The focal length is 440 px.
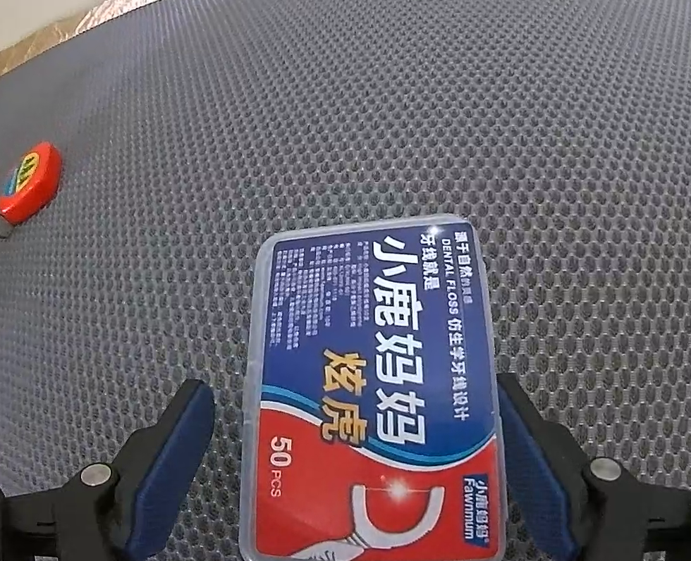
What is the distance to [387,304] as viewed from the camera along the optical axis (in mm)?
109

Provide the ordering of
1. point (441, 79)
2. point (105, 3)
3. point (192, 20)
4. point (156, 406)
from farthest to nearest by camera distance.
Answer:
point (105, 3) > point (192, 20) > point (441, 79) > point (156, 406)

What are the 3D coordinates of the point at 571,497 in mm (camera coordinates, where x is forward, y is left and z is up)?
(65, -42, -41)

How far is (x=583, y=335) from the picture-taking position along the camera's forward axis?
0.120 meters

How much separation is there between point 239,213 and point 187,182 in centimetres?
4.2

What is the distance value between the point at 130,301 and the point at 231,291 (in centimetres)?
5.1

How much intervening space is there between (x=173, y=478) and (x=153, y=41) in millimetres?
317

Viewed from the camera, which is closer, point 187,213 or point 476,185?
point 476,185

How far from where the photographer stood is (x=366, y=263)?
0.115 metres

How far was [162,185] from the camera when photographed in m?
0.193

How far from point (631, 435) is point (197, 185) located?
0.646 feet

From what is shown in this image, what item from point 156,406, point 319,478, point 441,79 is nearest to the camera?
point 319,478

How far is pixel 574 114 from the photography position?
0.511 feet

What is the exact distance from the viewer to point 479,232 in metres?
0.144

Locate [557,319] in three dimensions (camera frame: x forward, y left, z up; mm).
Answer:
(125, -67, -13)

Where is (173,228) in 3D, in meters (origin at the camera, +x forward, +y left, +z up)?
(0.180, 0.076, 0.023)

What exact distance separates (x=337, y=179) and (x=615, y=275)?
0.110 m

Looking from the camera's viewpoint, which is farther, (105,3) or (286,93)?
(105,3)

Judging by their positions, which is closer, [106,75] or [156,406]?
[156,406]

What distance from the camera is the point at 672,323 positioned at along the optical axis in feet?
0.379

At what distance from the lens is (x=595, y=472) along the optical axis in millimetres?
69

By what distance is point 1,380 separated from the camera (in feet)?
0.562

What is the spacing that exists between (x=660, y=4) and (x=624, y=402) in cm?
25.0
